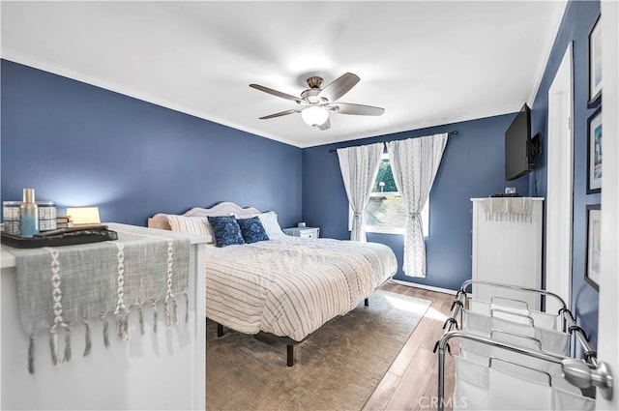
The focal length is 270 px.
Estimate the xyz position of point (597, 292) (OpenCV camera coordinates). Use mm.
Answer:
(1129, 341, 1052)

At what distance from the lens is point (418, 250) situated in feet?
13.2

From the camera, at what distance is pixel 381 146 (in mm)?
4434

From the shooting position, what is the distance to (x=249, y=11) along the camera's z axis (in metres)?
1.75

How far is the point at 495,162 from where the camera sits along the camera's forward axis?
3557mm

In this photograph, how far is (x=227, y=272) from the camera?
223 centimetres

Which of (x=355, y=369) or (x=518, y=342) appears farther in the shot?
(x=355, y=369)

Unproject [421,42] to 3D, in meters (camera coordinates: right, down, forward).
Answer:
(0.85, -1.25, 2.05)

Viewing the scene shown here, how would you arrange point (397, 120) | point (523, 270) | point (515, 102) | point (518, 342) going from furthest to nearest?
1. point (397, 120)
2. point (515, 102)
3. point (523, 270)
4. point (518, 342)

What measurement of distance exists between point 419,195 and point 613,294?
366cm

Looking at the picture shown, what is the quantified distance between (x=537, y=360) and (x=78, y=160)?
3736 mm

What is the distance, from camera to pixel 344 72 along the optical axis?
8.17 ft

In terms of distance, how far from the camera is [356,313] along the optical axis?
308 cm

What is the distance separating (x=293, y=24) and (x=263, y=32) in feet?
0.78

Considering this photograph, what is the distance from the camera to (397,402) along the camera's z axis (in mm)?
1724

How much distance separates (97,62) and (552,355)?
3.54 meters

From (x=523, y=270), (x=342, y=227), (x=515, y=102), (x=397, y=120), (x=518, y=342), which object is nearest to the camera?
(x=518, y=342)

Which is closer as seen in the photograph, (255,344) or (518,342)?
(518,342)

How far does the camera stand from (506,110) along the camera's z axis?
344 centimetres

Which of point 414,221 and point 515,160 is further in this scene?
point 414,221

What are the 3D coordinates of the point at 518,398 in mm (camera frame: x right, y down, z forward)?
(676, 625, 866)

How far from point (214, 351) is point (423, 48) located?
3028mm

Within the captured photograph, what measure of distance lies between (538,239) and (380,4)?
235 cm
